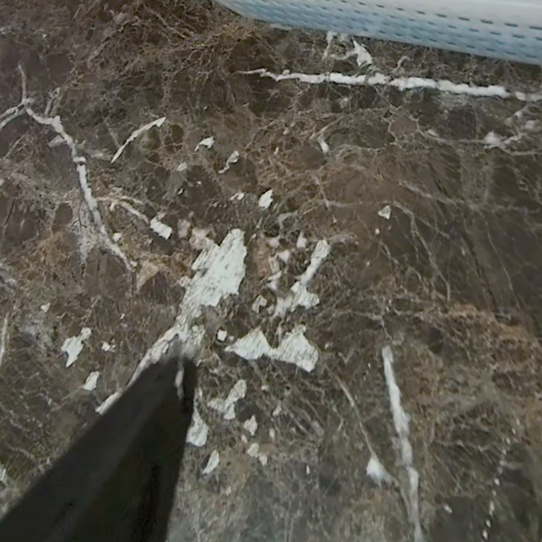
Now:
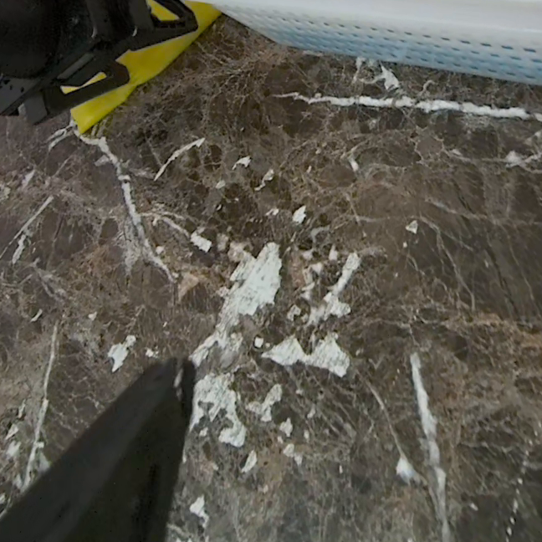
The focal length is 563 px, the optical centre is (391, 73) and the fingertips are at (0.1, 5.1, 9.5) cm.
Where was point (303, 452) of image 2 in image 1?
[268, 452]
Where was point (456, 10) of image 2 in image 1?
out of view
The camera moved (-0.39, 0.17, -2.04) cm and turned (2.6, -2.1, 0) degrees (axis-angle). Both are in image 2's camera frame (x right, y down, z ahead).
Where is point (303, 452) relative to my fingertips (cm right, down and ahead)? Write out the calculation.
Same point in image 1: (268, 452)
Lens distortion: small
Without the rotation = (268, 452) rotated by (-2.6, 2.1, 0) degrees = (286, 487)
Disparity in y = 487 − 452 = 35 px
Pixels from centre = 487 − 73 = 414 px
Depth = (focal length × move down − pixels from centre × move ahead) ÷ disparity = (563 × 0.17 − 414 × (-2.04)) ÷ 35 = (95.71 − (-844.56)) ÷ 35 = 940.27 ÷ 35 = 26.9 cm
Right of the camera ≈ -4.2 cm
Down from the camera ≈ 16.9 cm
Offset = (right, down, depth) − fingertips = (-4.2, 16.9, 26.9) − (0.1, 5.1, 9.5) = (-4.3, 11.8, 17.4) cm
Is that point where the fingertips would close? no
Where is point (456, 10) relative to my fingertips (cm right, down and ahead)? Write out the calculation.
Same point in image 1: out of view, so can't triangulate
Depth by eye ≈ 22.1 cm
Right of the camera ≈ 2.5 cm
Down from the camera ≈ -2.3 cm
Offset = (right, down, depth) − fingertips = (2.5, -2.3, 22.1) − (0.1, 5.1, 9.5) = (2.4, -7.4, 12.6) cm
Is that point where the fingertips would close? no
